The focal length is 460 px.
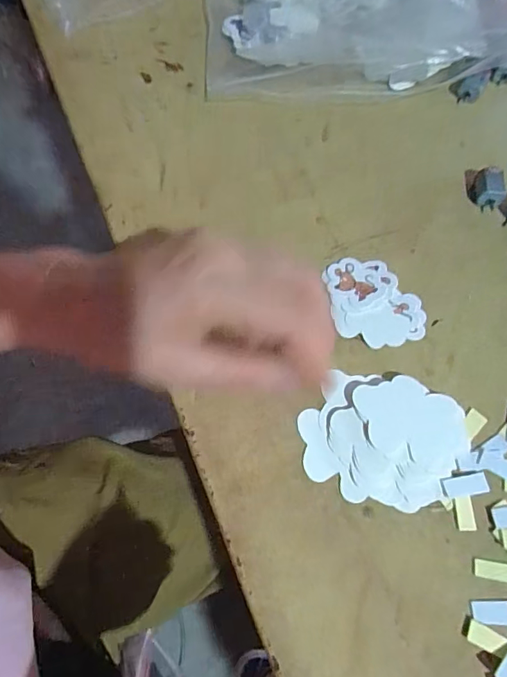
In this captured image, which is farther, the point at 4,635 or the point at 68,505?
the point at 68,505

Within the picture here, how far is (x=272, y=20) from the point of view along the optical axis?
1.418 feet

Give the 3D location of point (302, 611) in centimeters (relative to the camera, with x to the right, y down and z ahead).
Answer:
(2.6, 14.4, 23.2)

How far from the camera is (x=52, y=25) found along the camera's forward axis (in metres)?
0.426

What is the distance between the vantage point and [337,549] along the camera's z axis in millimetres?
247

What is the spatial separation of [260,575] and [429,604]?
0.091 m

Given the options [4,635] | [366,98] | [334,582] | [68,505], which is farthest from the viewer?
[366,98]

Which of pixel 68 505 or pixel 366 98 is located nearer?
pixel 68 505

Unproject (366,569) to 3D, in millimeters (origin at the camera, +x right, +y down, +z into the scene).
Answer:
(62, 126, 244)

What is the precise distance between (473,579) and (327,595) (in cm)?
8.1

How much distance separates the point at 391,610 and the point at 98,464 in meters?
0.252

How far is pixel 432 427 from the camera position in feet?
0.906

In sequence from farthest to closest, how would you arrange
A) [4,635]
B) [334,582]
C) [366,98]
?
1. [366,98]
2. [4,635]
3. [334,582]

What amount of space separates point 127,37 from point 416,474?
17.23 inches

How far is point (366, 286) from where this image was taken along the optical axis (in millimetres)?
324

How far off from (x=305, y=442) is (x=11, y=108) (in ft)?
5.187

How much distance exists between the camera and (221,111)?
0.400 meters

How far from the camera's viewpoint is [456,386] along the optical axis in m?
0.299

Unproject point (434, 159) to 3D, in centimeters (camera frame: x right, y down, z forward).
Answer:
(14.4, -14.1, 38.8)

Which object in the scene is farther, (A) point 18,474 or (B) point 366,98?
(B) point 366,98

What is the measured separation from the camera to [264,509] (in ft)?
0.842

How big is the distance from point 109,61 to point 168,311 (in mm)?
329

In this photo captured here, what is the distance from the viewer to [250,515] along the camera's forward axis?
0.835ft
